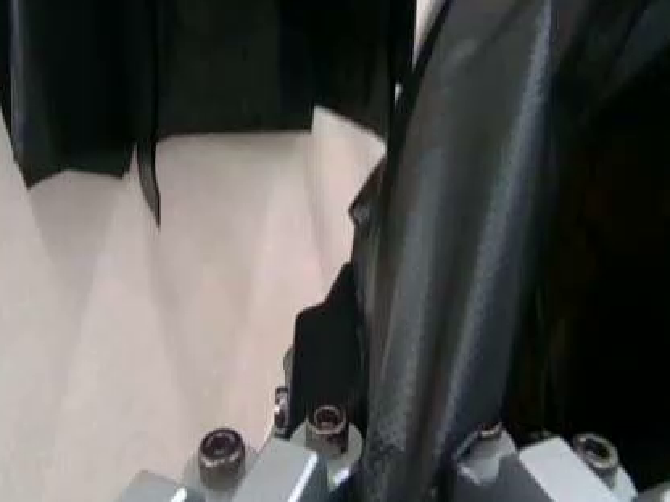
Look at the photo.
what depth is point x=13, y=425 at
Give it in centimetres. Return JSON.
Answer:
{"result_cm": 35.2}
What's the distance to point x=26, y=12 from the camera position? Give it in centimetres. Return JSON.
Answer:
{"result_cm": 27.2}
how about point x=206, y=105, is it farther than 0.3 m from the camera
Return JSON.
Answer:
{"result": true}
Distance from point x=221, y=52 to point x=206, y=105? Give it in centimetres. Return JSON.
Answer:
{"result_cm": 2.8}
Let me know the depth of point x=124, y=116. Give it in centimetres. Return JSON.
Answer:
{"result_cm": 31.8}
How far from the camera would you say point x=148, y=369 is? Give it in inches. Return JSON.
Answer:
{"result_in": 15.9}
